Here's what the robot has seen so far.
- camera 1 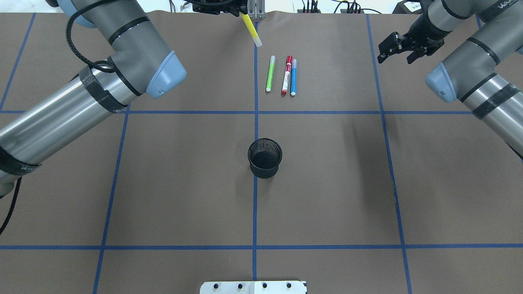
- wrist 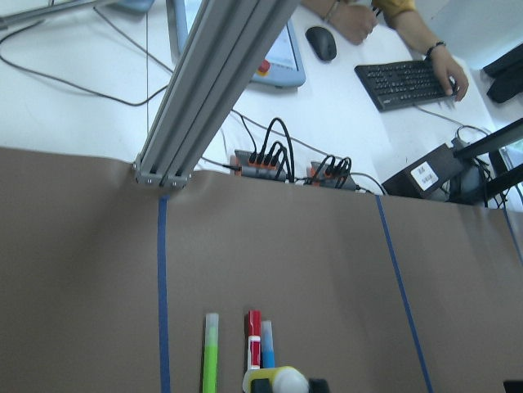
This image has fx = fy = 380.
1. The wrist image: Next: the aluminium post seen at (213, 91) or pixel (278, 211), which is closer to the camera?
the aluminium post seen at (213, 91)
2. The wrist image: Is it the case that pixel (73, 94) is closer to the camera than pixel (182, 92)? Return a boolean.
false
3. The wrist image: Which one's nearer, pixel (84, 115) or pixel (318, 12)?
pixel (84, 115)
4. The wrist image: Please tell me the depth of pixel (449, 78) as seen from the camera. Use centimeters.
121.8 centimetres
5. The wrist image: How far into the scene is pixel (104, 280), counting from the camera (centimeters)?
42.4 centimetres
